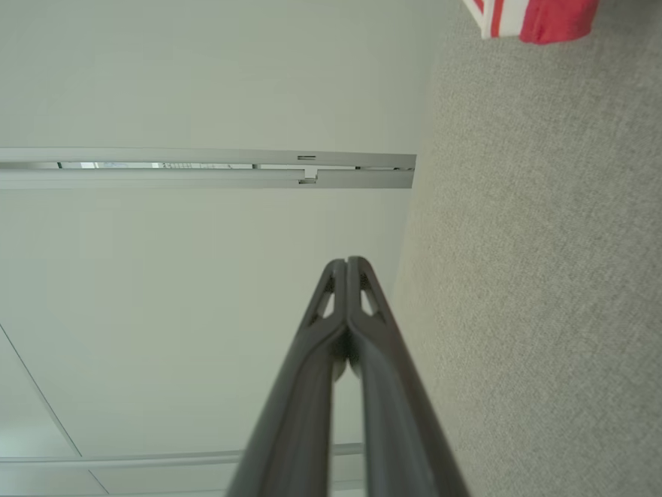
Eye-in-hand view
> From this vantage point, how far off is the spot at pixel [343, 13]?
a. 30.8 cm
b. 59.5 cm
b.
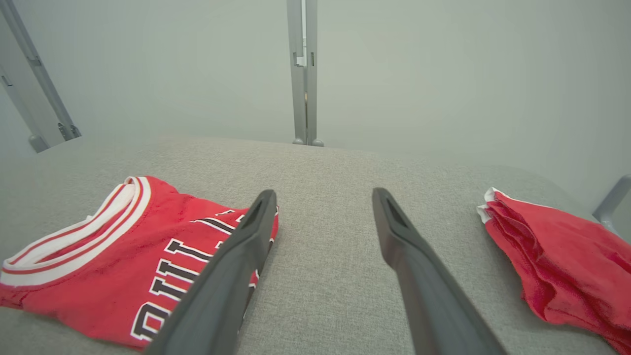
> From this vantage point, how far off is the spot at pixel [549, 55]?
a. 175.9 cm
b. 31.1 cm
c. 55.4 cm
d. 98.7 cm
c.
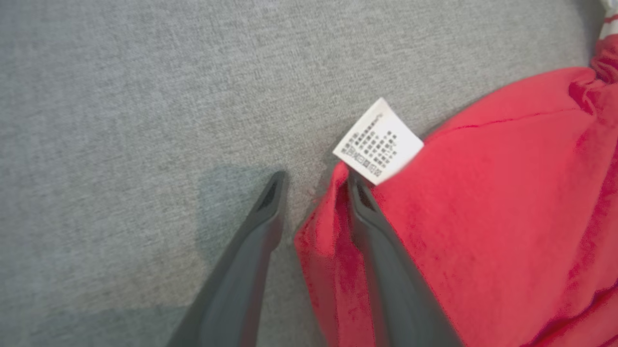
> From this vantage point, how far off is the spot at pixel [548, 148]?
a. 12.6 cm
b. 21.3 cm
a.
